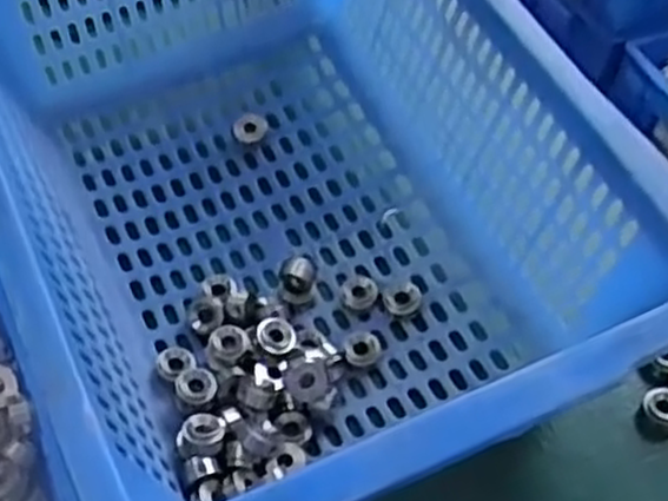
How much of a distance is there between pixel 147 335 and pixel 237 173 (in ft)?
0.407

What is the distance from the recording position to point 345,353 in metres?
0.471

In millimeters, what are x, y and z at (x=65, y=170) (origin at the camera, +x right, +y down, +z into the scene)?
(-158, -47, 529)

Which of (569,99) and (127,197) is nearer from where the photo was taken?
(569,99)

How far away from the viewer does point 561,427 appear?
0.460m

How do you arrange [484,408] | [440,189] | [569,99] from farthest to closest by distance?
[440,189], [569,99], [484,408]

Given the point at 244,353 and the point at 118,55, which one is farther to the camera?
the point at 118,55

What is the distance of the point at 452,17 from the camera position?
1.601 ft

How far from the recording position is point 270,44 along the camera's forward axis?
58.6cm

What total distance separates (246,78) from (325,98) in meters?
0.052

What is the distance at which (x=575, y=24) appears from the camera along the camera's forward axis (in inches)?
65.21

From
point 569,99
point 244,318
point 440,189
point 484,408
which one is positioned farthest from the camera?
point 440,189

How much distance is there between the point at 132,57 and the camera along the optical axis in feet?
1.821

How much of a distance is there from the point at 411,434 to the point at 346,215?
0.713ft

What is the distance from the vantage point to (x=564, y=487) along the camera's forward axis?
0.444 m

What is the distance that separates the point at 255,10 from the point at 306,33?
0.037 m

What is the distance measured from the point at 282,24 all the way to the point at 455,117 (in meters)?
0.147

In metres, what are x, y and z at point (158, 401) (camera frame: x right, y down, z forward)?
(-0.087, 0.074, 0.446)

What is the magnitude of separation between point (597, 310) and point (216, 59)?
0.916 feet

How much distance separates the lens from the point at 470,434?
1.108ft

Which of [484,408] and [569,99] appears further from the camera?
[569,99]

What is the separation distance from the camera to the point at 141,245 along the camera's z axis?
0.514 m

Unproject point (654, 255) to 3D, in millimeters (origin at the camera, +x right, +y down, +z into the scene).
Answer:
(134, 2, 402)
